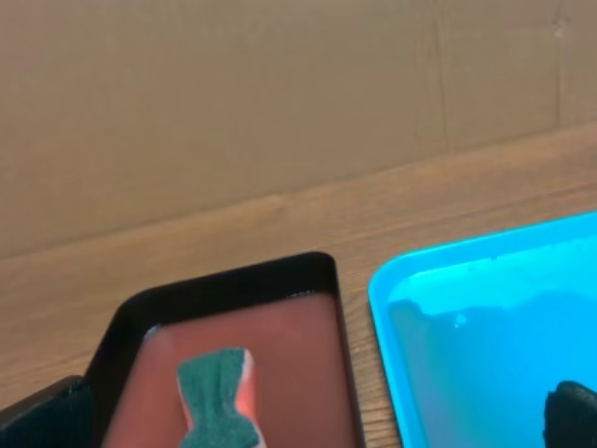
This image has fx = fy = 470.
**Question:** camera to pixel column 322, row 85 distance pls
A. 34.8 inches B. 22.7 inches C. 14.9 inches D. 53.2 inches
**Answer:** B.

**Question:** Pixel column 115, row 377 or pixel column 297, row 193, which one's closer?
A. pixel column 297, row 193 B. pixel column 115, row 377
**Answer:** B.

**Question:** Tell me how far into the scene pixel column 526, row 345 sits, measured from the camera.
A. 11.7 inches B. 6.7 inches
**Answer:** A.

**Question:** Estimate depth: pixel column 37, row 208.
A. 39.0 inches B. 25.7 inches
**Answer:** B.

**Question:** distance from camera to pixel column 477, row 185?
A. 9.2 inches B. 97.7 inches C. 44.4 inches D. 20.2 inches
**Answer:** D.

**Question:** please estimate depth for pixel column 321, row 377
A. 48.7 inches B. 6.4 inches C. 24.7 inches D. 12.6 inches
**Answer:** D.

